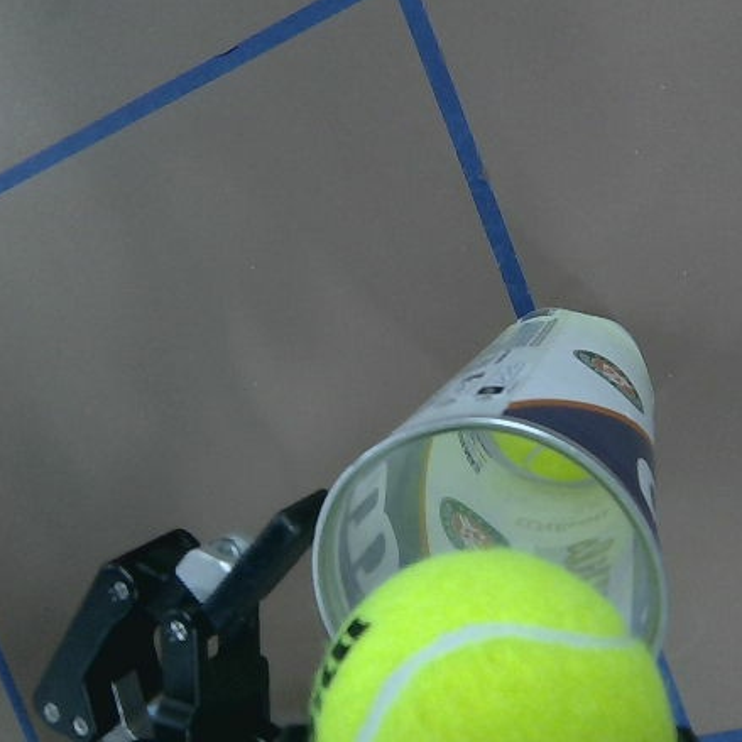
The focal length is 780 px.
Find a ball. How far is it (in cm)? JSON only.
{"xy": [480, 644], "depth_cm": 12.7}
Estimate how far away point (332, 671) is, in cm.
13.8
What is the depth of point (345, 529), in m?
0.208
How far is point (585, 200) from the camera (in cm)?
35.6
